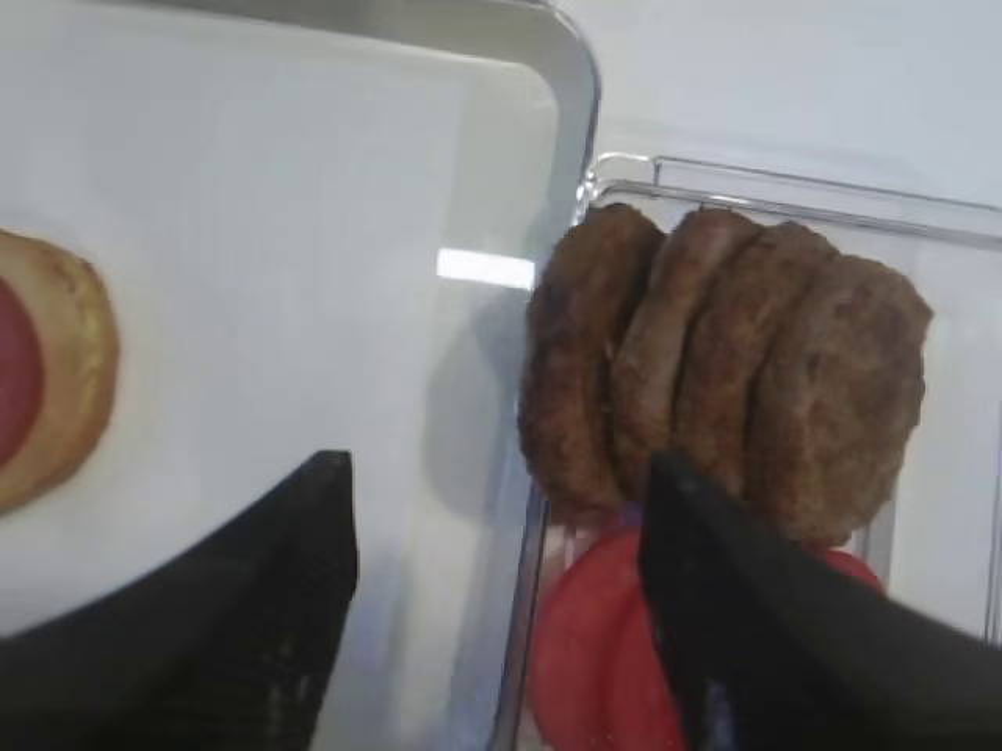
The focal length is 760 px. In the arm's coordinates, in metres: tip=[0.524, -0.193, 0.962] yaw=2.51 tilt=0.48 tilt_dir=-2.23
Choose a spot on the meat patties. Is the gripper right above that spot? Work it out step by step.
Meat patties: pixel (720, 384)
Going straight down, the gripper lands at: (493, 468)
Gap right in the image ≈ 0.056 m
Gap up in the image ≈ 0.025 m
Image right, in the arm's axes = (cos(yaw), sin(yaw)) = (cos(2.51), sin(2.51)) = (-0.807, 0.590)
Image up, in the arm's axes = (-sin(yaw), cos(yaw)) = (-0.590, -0.807)
Move = gap right × image right + gap up × image up = 0.056 × (-0.807, 0.590) + 0.025 × (-0.590, -0.807) = (-0.060, 0.013) m
Target = tip + move = (0.524, -0.193) + (-0.060, 0.013) = (0.464, -0.180) m
Distance to move = √((-0.060)² + 0.013²) = 0.061 m
Lined up (within 0.02 m)? 0.061 ≥ 0.02, so no
